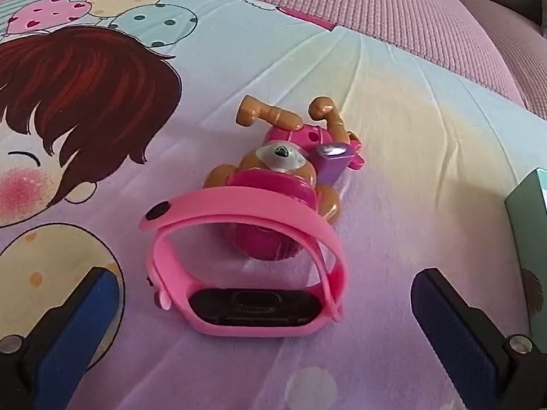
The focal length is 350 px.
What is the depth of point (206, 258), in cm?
12.0
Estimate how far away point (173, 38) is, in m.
0.196
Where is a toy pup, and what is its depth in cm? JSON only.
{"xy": [300, 159], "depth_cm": 12.0}
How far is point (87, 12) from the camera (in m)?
0.201
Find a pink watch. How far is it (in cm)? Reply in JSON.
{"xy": [215, 311], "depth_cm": 10.3}
